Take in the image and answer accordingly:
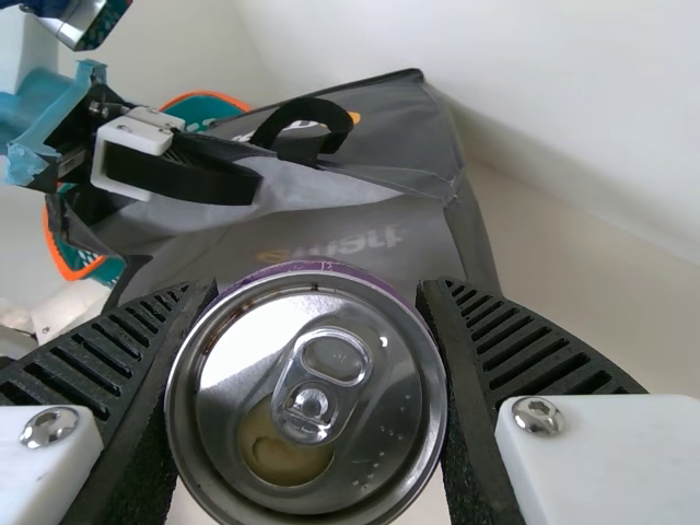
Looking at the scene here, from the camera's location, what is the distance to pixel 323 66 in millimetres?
707

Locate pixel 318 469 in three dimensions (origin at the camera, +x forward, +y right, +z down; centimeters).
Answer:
(8.5, -0.6, 4.1)

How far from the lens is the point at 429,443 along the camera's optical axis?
3.33 inches

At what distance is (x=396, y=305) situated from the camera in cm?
8.8

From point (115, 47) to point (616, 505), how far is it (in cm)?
86.7

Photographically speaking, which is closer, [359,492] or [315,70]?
[359,492]

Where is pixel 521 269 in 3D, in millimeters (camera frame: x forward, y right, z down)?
(462, 184, 8)

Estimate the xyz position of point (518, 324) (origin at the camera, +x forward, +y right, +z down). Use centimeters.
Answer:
(9.2, 3.6, 1.3)

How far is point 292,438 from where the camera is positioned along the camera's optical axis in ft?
0.270

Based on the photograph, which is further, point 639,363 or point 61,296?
point 61,296

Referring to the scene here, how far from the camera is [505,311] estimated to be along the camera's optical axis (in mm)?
96

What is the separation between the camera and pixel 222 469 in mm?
84

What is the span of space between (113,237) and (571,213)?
0.457 metres

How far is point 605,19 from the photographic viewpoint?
325 mm

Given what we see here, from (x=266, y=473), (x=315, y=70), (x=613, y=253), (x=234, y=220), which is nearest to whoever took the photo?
(x=266, y=473)

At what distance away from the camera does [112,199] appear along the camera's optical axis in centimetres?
27.9

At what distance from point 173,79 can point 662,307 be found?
83.2 centimetres

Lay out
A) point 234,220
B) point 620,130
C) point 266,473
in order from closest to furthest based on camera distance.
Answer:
1. point 266,473
2. point 234,220
3. point 620,130

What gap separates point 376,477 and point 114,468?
47 millimetres

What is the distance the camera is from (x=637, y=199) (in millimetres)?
414

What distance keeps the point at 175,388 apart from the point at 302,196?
0.233m

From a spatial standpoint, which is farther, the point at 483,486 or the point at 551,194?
the point at 551,194

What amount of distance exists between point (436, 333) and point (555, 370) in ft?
0.080
